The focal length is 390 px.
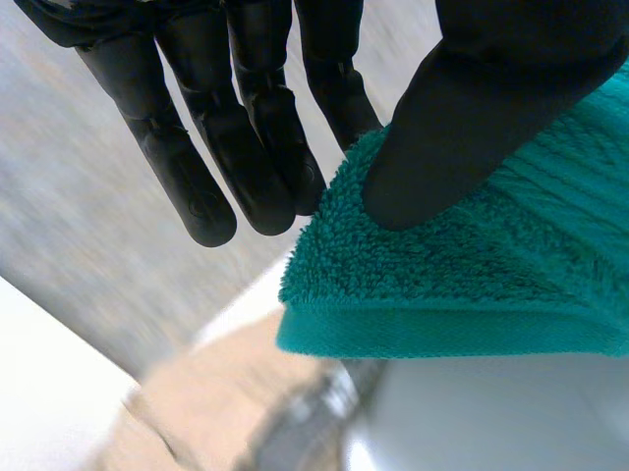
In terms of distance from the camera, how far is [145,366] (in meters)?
0.66

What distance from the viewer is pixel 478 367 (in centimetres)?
22.5

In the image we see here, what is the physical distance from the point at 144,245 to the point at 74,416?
0.850 feet

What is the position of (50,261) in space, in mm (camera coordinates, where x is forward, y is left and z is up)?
(590, 409, -35)

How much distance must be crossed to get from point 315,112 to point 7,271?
0.54 metres

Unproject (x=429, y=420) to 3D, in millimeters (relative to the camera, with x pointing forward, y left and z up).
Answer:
(220, -66, -105)

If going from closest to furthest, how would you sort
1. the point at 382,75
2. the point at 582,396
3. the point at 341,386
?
1. the point at 582,396
2. the point at 341,386
3. the point at 382,75

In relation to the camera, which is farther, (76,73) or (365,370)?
(76,73)

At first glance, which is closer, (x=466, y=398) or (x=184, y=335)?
(x=466, y=398)

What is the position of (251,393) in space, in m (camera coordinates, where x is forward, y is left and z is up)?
(0.292, 0.049, -0.118)

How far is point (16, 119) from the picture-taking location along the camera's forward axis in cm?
54.0

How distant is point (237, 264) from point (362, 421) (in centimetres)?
44.2

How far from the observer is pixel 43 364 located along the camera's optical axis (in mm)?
540

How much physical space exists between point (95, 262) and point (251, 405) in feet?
1.47

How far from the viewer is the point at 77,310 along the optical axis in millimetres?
615

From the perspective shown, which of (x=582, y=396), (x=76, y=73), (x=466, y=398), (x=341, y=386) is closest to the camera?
(x=582, y=396)

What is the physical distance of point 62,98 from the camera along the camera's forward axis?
547 mm

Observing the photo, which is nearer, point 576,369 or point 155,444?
point 576,369

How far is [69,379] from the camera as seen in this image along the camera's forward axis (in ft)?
1.83

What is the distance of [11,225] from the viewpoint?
1.862 feet

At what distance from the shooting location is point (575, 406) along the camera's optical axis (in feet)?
0.57

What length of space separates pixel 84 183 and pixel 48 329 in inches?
8.94

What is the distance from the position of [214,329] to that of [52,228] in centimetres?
29.0
